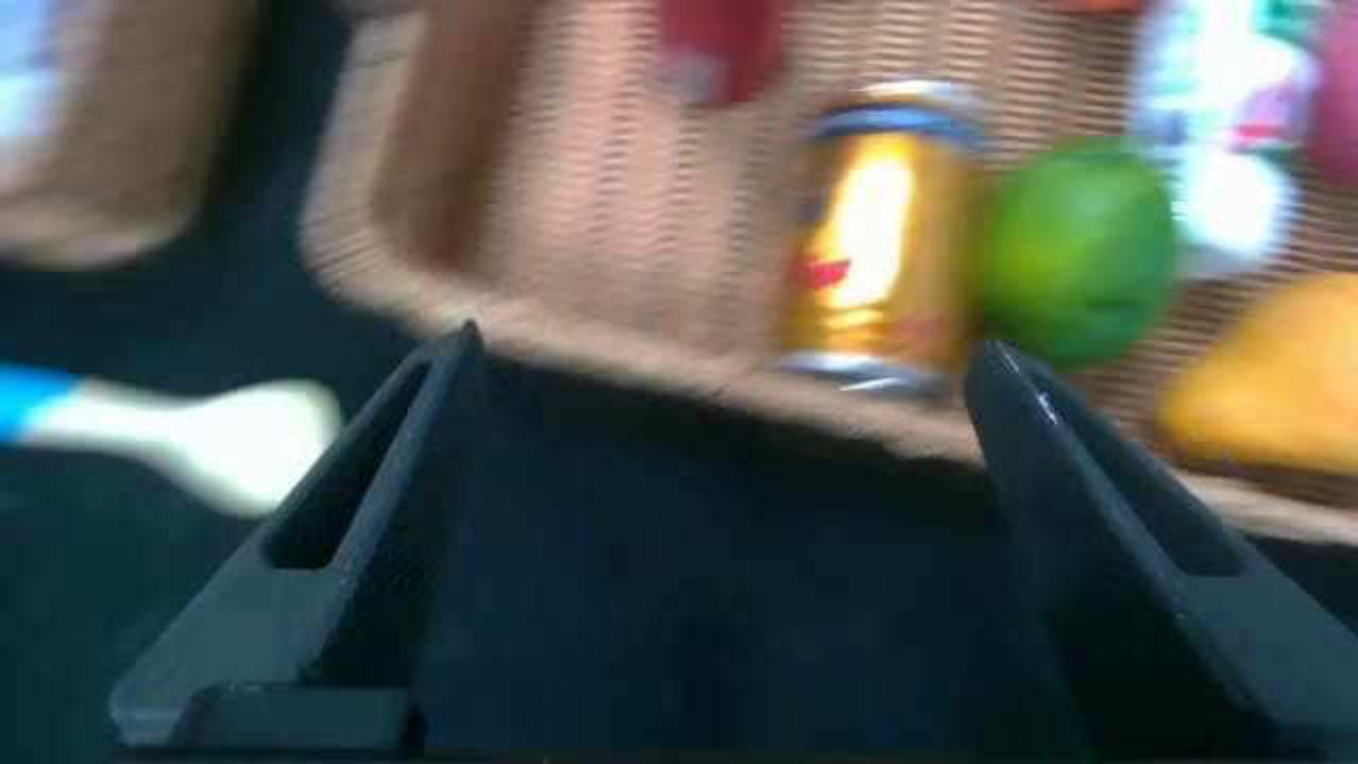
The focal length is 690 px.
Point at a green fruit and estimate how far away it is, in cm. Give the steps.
Location: (1076, 245)
Opposite edges: (1054, 147), (1094, 364)
Size in pixels = sqrt((1094 - 1054)**2 + (364 - 147)**2) = 221 px
Real size ~ 7.2 cm
Depth = focal length * real size / size in pixels = 690 * 7.2 / 221 = 22.5 cm
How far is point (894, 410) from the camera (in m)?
0.210
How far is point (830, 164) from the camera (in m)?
0.224
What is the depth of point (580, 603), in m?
0.268
